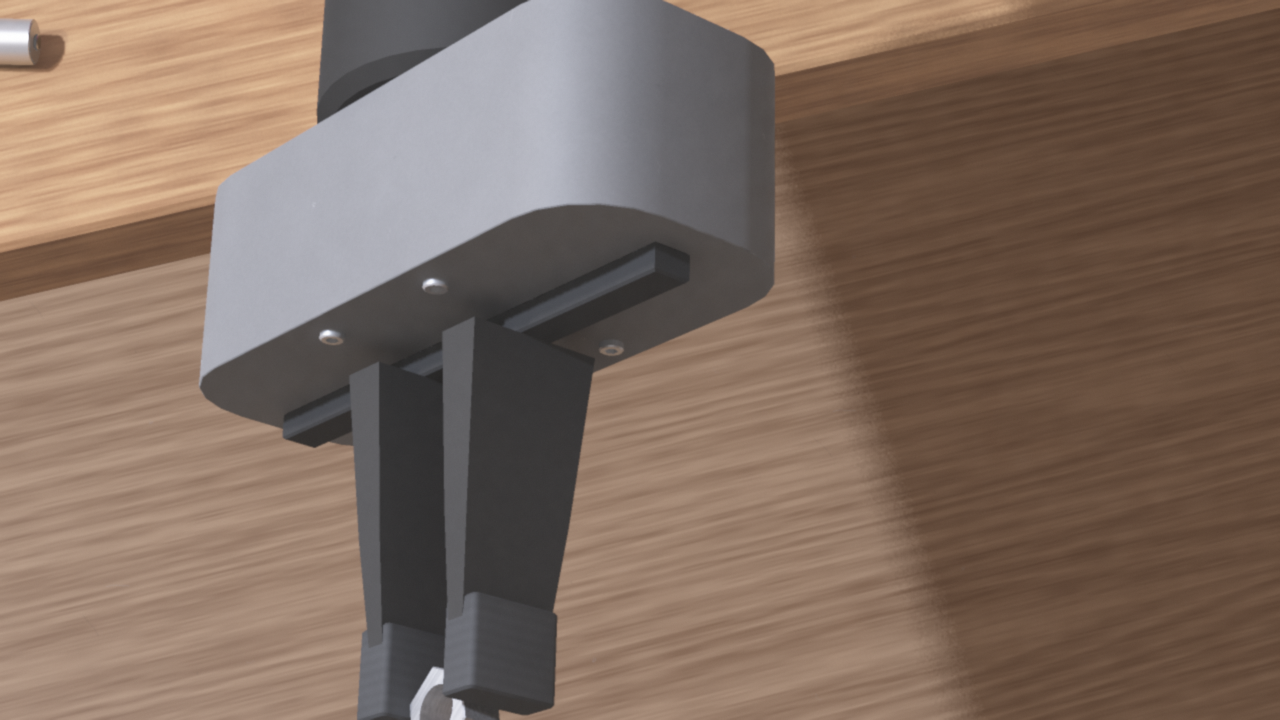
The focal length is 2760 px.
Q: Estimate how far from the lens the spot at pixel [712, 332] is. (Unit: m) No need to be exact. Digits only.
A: 1.8
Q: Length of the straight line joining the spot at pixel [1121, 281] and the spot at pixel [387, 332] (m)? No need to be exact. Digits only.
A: 1.3
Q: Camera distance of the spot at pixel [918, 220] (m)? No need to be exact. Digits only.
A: 1.8
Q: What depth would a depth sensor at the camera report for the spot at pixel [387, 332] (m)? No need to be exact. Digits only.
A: 0.5
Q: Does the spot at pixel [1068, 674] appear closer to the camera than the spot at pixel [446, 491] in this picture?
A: No
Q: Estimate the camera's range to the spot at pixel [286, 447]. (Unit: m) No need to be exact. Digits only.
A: 1.8
